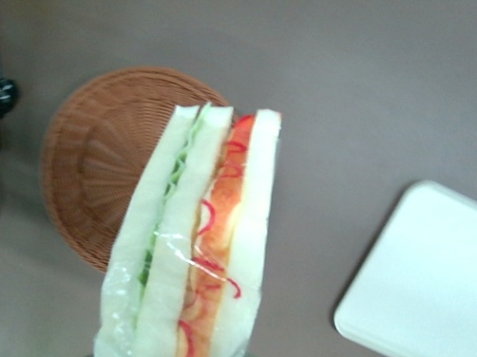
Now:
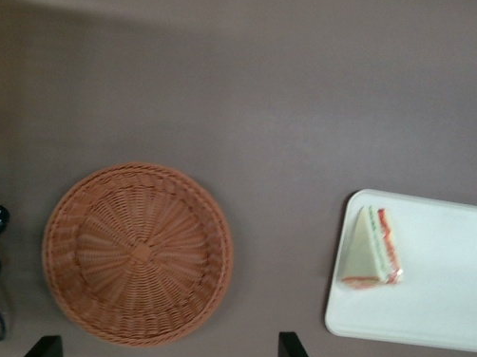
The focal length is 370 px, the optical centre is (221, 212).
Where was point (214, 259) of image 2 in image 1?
hidden
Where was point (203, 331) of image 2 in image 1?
hidden
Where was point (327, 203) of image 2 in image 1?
[381, 186]
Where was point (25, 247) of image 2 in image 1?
[29, 136]
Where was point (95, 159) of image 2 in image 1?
[129, 57]
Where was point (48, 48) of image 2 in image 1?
out of view
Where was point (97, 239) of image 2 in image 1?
[108, 150]
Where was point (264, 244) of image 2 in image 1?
[293, 211]
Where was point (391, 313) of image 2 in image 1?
[410, 331]
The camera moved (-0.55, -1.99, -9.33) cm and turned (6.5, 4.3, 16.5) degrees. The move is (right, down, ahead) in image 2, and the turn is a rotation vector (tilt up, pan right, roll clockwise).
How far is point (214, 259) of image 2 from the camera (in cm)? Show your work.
Match in image 1: hidden, so can't triangulate
Estimated depth ≈ 60.6 cm
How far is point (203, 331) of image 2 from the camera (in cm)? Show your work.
Match in image 1: hidden, so can't triangulate
Estimated depth ≈ 65.4 cm
